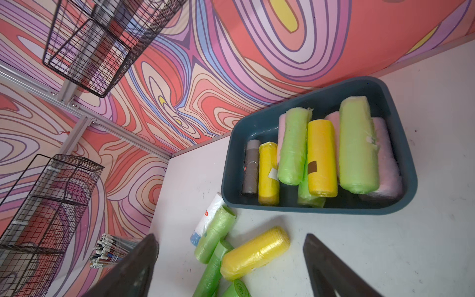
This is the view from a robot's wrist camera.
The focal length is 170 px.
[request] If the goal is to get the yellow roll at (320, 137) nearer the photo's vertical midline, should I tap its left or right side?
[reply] right
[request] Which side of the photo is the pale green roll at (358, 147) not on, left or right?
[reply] left
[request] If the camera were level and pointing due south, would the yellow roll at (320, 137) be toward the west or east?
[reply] west
